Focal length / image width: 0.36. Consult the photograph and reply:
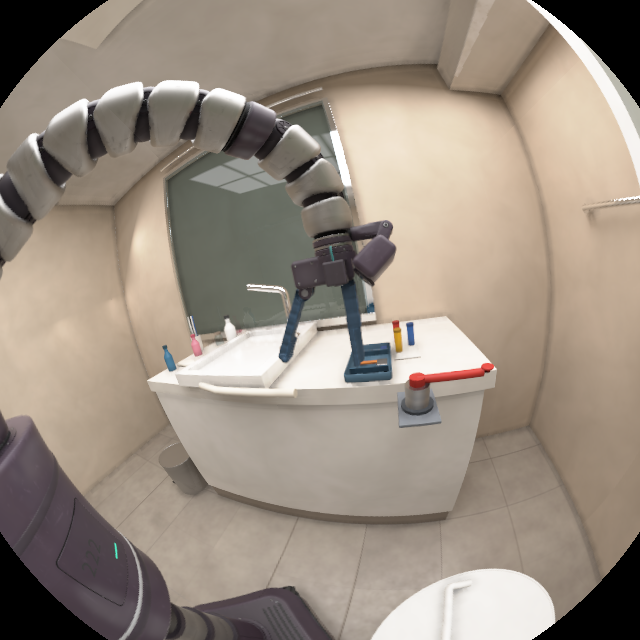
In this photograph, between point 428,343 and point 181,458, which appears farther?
point 181,458

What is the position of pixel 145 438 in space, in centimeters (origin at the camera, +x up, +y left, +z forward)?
(-121.1, 178.3, 166.9)

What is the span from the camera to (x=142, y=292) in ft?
5.30

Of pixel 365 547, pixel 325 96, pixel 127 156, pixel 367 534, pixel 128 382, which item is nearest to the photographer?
pixel 365 547

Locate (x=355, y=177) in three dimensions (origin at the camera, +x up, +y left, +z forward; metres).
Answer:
(0.718, -0.179, 1.005)

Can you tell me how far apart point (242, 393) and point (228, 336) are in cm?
65.5

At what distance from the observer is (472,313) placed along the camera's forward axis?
3.366 ft

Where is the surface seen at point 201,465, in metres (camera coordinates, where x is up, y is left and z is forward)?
(-0.842, 0.685, 1.031)

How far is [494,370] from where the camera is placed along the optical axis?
0.51 m

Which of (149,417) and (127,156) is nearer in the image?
(127,156)

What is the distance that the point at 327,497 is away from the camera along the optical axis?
82.0 centimetres

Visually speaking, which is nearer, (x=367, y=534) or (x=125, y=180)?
(x=367, y=534)

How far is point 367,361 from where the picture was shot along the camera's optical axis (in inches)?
29.34

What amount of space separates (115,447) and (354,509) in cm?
214.0

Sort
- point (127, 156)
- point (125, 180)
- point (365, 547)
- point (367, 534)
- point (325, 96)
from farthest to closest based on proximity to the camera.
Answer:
1. point (125, 180)
2. point (127, 156)
3. point (325, 96)
4. point (367, 534)
5. point (365, 547)

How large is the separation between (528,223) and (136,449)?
3520 mm

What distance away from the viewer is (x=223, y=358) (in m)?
1.00

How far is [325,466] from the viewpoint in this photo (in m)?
0.76

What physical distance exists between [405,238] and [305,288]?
86.0cm

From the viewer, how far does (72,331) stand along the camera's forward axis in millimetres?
1141

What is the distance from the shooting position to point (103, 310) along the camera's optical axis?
58.16 inches

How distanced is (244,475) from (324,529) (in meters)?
0.51

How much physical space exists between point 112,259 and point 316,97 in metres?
2.24
